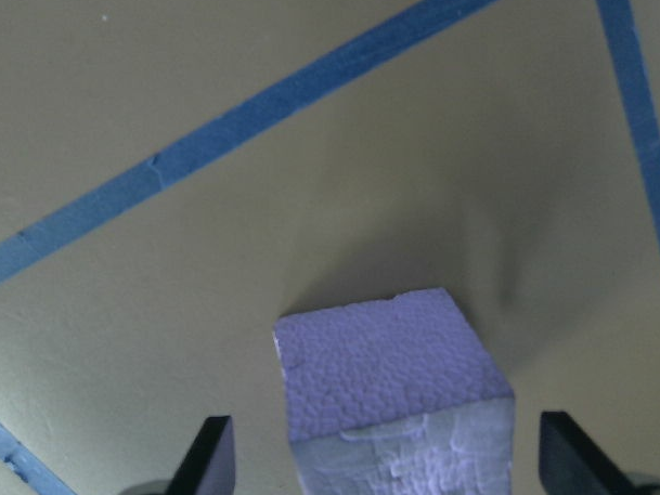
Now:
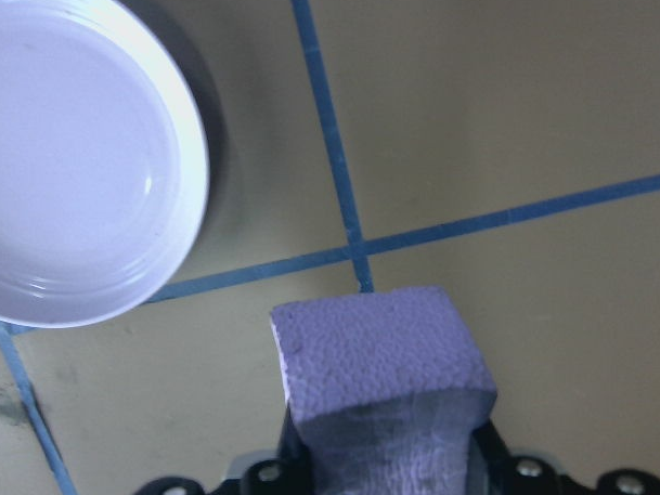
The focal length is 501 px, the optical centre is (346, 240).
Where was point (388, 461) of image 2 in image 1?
moved
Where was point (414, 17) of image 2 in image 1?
out of view
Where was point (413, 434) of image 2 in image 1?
moved
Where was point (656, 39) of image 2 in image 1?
out of view
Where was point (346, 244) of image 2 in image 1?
out of view
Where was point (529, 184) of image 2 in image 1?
[164, 91]
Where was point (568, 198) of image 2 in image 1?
[263, 97]
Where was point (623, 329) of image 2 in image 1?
[471, 307]
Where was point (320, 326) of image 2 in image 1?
moved
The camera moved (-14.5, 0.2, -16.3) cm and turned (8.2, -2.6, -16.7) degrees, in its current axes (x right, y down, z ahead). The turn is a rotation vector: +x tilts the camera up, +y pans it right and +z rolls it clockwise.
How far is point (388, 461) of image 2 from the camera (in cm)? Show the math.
In image 1: it moved, so can't triangulate
Depth ~ 13.6 cm
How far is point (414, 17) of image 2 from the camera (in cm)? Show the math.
In image 1: out of view, so can't triangulate
Depth ~ 28.2 cm
